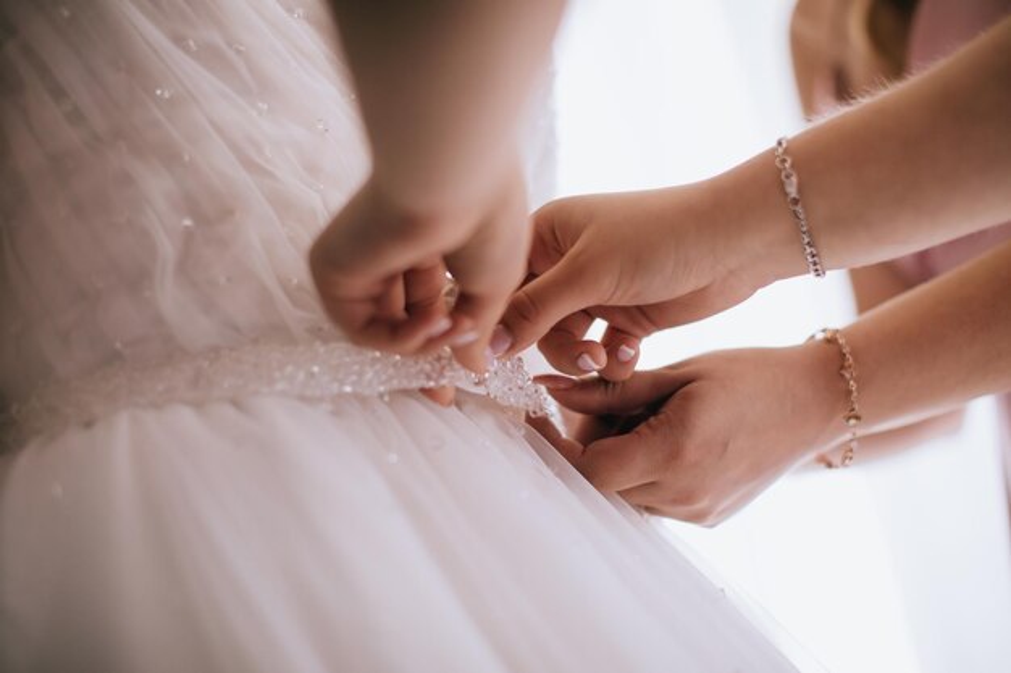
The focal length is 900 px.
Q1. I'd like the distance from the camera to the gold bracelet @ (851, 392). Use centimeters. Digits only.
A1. 39.9

